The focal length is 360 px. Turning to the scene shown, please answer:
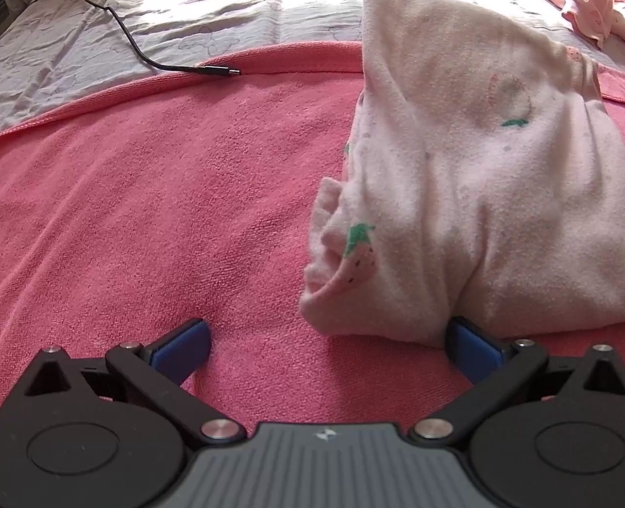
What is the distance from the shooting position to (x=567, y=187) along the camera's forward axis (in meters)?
0.137

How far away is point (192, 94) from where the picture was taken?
219mm

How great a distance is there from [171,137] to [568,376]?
0.224 meters

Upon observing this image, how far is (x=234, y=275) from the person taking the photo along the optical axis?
0.160m

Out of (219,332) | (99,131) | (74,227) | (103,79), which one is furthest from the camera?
(103,79)

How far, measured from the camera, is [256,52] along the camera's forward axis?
21.8 centimetres

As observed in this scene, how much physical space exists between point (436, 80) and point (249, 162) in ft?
0.351

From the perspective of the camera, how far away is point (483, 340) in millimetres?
106

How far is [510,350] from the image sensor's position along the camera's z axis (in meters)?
0.089

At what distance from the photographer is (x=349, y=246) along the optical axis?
0.117 m

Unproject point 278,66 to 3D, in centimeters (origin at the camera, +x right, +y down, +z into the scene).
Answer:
(-2.4, -12.8, 22.4)

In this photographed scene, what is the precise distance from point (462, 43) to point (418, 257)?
131 millimetres

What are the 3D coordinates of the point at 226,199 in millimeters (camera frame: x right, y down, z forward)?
(-43, -27, 176)

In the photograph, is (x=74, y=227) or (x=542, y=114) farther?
(x=74, y=227)

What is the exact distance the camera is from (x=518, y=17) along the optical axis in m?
0.308

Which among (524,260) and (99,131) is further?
(99,131)

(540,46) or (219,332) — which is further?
(540,46)

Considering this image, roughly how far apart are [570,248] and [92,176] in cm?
25.5

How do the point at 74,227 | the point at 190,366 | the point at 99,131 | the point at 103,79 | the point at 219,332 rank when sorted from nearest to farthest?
1. the point at 190,366
2. the point at 219,332
3. the point at 74,227
4. the point at 99,131
5. the point at 103,79

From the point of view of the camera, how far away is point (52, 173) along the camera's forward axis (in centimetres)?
19.1

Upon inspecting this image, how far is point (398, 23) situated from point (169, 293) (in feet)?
0.612

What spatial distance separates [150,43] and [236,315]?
27.3 centimetres

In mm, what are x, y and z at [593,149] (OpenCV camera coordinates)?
(150, -54, 145)
